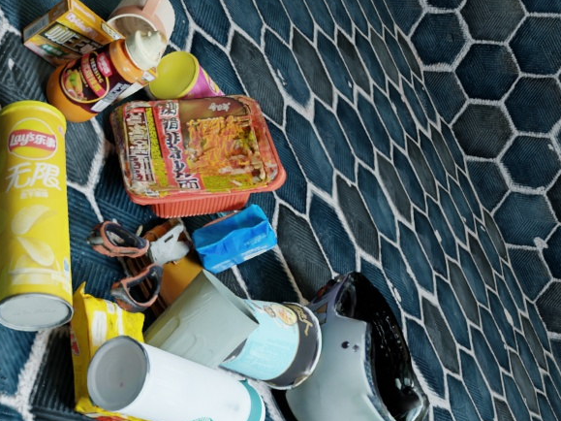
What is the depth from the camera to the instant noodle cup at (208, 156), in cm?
105.7
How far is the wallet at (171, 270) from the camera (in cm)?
103.2
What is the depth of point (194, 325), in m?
0.908
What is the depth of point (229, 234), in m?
1.047
